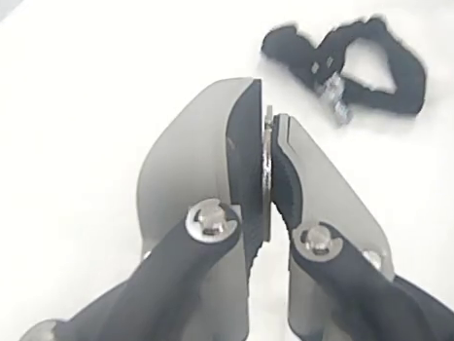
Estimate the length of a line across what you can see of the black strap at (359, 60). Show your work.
Physical span ≈ 17.1 cm
Edge pixels: (261, 44), (425, 71)
Span in pixels = √((425 − 261)² + (71 − 44)²) = 166 px
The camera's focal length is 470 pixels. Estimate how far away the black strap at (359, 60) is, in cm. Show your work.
Distance from the camera = focal length × physical span ÷ span in pixels = 470 × 17.1 ÷ 166 = 48.4 cm
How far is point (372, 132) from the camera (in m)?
0.455
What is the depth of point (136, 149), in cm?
42.8
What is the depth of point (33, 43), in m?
0.501
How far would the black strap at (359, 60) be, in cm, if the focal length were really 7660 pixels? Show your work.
Distance from the camera = focal length × physical span ÷ span in pixels = 7660 × 17.1 ÷ 166 = 789.1 cm
